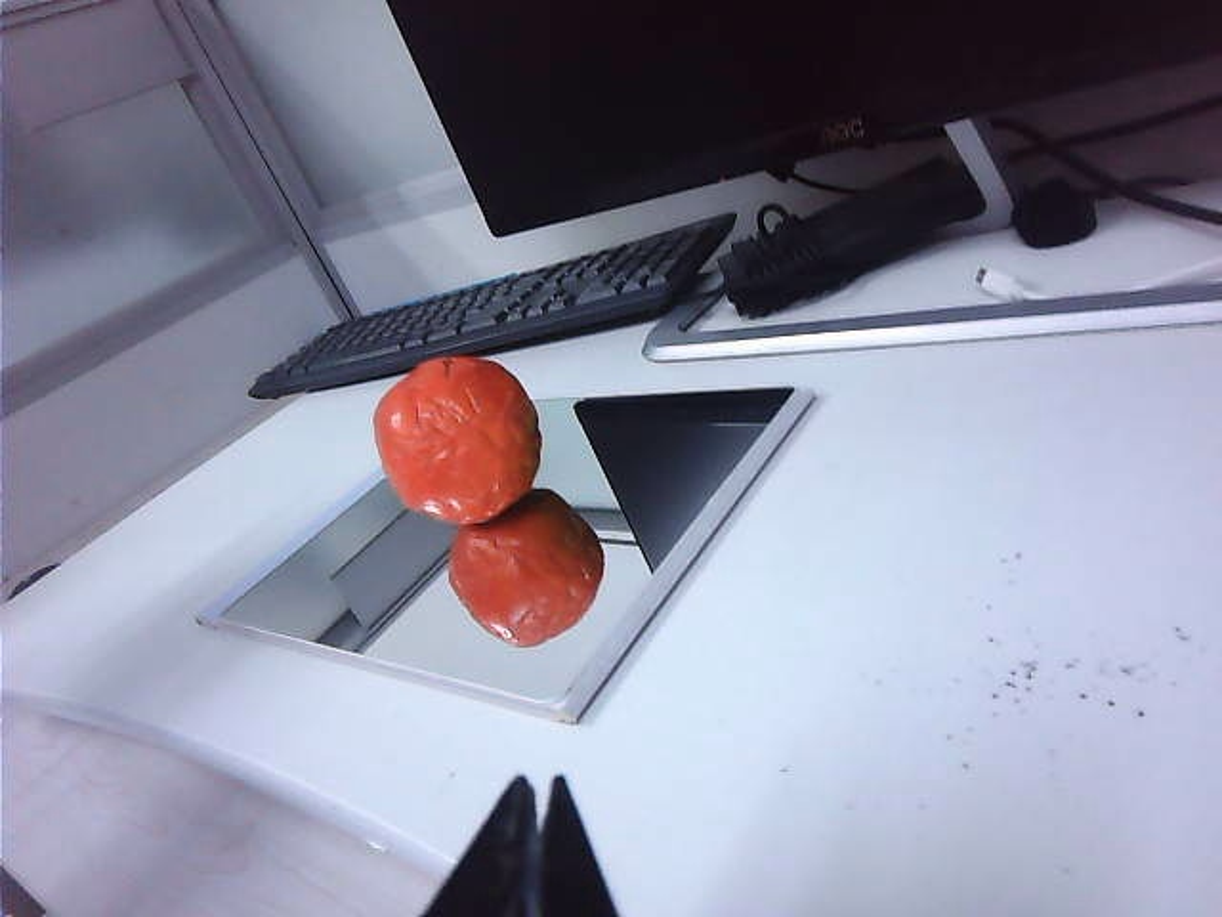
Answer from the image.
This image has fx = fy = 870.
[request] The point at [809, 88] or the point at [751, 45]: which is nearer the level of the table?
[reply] the point at [809, 88]
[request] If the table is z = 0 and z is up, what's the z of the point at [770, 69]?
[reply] 12.5 centimetres
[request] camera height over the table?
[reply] 18.3 centimetres
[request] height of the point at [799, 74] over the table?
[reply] 11.9 centimetres
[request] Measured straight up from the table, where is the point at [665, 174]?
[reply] 8.9 centimetres
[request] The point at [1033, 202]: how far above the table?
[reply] 1.8 centimetres
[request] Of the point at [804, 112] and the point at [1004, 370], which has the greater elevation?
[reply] the point at [804, 112]
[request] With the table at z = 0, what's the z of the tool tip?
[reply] 11.3 centimetres
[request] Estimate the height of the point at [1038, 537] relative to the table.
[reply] 0.0 centimetres
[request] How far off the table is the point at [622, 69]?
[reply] 14.8 centimetres
